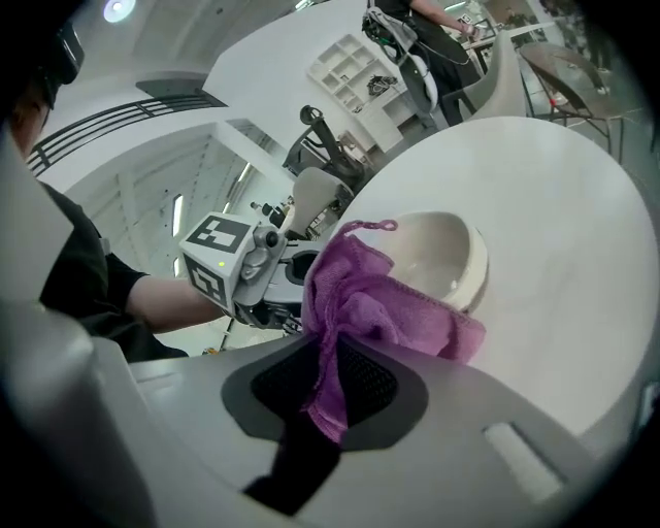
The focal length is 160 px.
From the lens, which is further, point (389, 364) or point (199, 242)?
point (199, 242)

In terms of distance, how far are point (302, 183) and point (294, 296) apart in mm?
1026

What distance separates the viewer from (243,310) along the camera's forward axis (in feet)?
0.433

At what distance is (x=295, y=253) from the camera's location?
7.15 inches

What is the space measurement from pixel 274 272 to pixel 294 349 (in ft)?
0.305

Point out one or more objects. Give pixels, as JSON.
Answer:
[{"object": "purple cloth", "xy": [382, 300]}, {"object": "mug", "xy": [444, 258]}]

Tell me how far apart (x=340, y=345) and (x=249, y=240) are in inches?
4.91

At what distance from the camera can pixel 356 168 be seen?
57.34 inches

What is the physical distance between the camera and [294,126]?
2.648 metres

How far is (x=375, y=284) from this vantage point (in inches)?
4.36

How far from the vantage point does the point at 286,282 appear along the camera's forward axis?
0.490 ft

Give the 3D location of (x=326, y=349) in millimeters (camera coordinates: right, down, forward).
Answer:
(-2, 63, 102)

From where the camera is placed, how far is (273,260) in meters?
0.165

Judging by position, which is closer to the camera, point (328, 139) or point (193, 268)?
point (193, 268)

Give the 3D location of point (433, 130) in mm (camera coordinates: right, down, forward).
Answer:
(1531, -1902, 1637)

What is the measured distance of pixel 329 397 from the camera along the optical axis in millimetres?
98

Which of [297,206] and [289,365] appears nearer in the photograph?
[289,365]

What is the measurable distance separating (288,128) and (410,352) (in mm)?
3983
